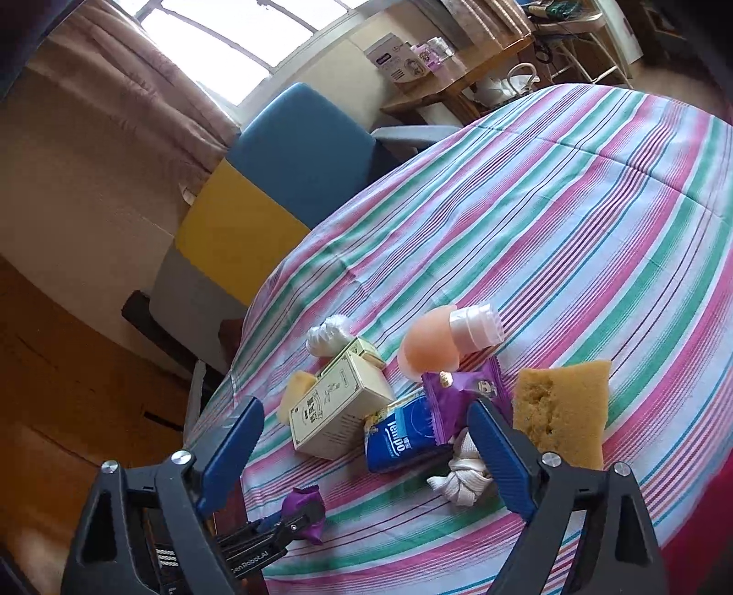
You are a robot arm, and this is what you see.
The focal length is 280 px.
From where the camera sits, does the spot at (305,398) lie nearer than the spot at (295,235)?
Yes.
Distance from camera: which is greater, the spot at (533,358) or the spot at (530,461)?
spot at (533,358)
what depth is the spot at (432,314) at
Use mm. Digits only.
228
